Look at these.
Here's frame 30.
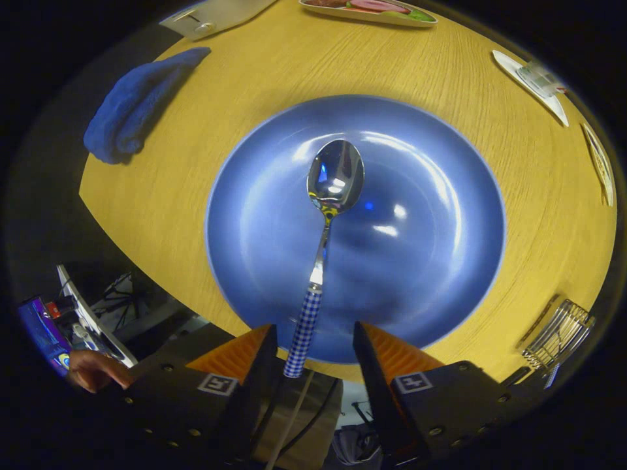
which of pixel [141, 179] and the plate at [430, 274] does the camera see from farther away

Pixel [141, 179], it's more distant.

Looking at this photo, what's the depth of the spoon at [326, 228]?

The camera is 5.6 in from the spoon at [326, 228].

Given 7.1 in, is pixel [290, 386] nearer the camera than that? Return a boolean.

False

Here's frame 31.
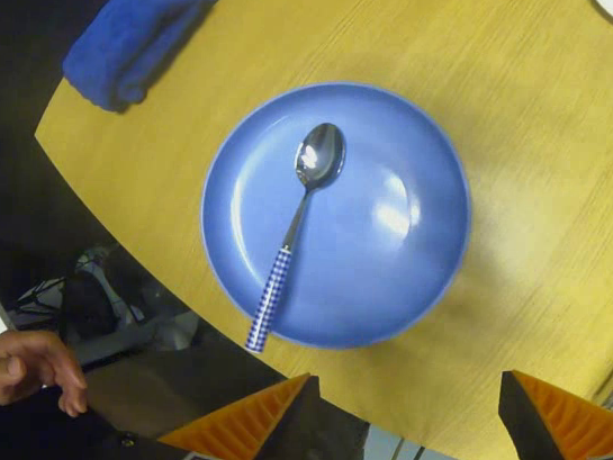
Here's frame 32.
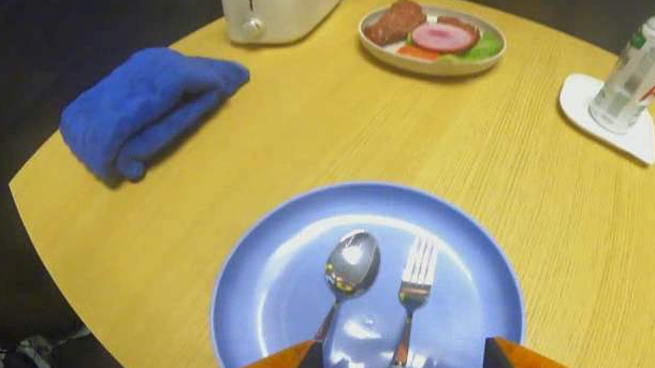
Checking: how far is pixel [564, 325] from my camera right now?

7.7 in, roughly.

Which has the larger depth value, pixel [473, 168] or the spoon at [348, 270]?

Pixel [473, 168] is more distant.

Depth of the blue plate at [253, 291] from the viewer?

Roughly 9.0 in.

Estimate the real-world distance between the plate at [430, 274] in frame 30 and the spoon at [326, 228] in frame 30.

~3.4 in

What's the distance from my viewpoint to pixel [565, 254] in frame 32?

Approximately 9.1 in.

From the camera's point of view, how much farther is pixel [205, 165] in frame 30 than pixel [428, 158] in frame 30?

The gap is 1.6 in.

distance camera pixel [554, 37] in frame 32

Estimated at 18.2 in.

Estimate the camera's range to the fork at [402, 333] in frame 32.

8.0 in.

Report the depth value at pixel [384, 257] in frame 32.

It's 9.6 in away.

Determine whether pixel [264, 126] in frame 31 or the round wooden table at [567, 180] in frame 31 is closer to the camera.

Closer: the round wooden table at [567, 180] in frame 31

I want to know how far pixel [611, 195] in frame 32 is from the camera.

Somewhere near 10.2 in.

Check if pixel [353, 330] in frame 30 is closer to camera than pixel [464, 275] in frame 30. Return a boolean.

False

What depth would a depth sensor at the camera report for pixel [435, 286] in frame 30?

Looks like 5.4 in.

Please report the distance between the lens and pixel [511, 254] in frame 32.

Approximately 9.4 in.

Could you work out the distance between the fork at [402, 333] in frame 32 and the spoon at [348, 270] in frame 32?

They're about 2.4 in apart.

